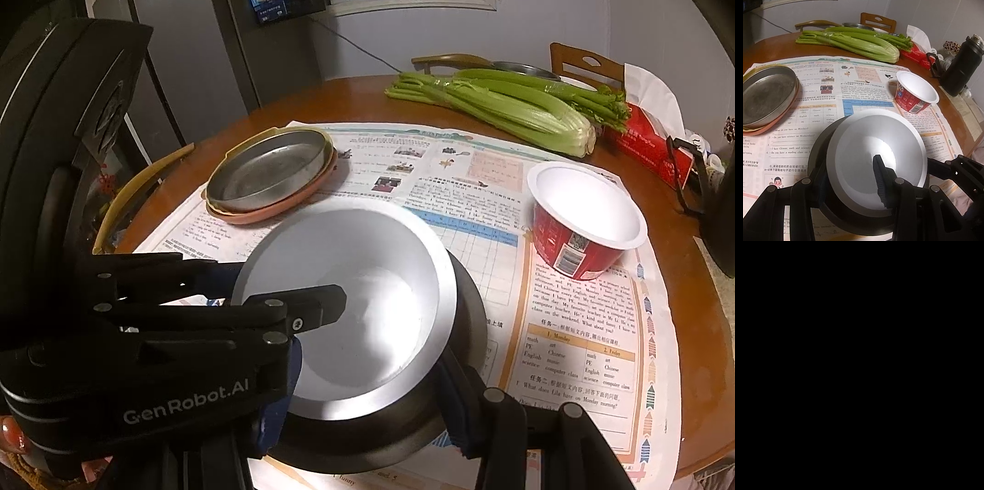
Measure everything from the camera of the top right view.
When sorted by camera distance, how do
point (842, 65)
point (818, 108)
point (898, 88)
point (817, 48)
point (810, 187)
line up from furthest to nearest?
point (817, 48), point (842, 65), point (898, 88), point (818, 108), point (810, 187)

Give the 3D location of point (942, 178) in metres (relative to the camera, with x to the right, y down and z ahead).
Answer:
(0.094, 0.064, 0.107)

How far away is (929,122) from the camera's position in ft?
0.815

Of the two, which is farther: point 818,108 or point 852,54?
point 852,54

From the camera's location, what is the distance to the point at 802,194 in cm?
5.9

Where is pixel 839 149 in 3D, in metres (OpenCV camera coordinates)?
(-0.022, 0.027, 0.112)

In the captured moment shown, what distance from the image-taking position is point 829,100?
21.2 cm

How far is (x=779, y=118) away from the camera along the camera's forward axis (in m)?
0.142

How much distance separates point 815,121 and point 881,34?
420 mm

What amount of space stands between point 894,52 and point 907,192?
0.390 m

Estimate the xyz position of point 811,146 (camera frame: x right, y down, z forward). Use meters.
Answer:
(-0.071, 0.036, 0.155)

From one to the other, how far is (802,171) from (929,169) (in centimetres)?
15.6

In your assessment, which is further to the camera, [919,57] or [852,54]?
[919,57]

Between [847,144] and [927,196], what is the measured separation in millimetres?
92

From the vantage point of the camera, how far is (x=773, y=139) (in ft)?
0.472

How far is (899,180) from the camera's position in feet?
0.257

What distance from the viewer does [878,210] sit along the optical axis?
3.37 inches

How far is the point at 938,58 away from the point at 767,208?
662mm

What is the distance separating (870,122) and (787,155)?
0.120m

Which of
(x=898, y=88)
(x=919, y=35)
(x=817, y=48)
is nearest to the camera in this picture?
(x=898, y=88)

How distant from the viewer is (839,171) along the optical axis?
3.91 inches

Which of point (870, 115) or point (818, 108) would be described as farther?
point (818, 108)

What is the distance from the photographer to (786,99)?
5.47 inches
